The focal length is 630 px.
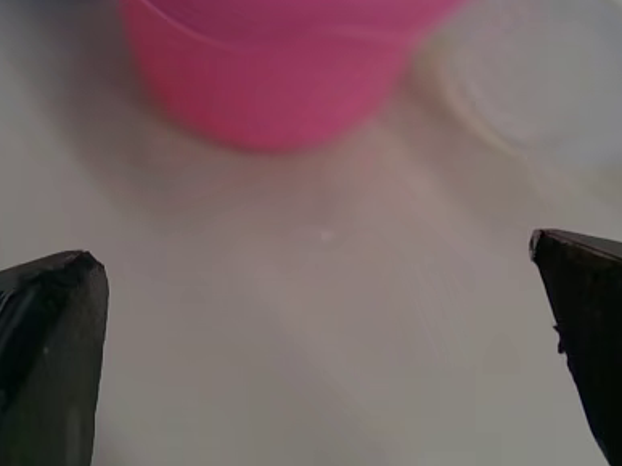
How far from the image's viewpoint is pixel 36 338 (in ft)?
0.215

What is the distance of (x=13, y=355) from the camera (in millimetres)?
62

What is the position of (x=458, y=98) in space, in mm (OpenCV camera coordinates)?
(51, -46, 221)

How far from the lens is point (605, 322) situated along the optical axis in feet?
0.269

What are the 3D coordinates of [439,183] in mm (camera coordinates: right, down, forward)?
(43, -16, 214)

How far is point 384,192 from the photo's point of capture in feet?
0.694

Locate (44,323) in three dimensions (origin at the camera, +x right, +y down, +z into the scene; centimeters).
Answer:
(-3.0, 1.0, 6.8)

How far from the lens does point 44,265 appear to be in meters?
0.082

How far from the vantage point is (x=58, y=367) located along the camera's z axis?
0.070 m

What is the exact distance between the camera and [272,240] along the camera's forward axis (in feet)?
0.660

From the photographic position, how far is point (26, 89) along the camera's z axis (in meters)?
0.202

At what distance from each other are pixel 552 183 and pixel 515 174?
1.3cm

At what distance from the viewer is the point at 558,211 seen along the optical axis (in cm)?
21.5
